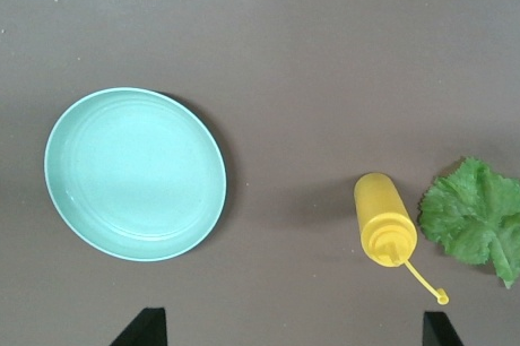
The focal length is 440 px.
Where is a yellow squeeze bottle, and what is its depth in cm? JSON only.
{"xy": [388, 233], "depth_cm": 36.0}
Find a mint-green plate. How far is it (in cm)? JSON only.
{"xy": [137, 175], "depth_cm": 49.4}
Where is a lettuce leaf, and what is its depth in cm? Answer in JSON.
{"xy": [474, 209], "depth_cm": 49.9}
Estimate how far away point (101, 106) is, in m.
0.465
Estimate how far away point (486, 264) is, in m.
0.526
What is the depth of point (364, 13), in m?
0.453
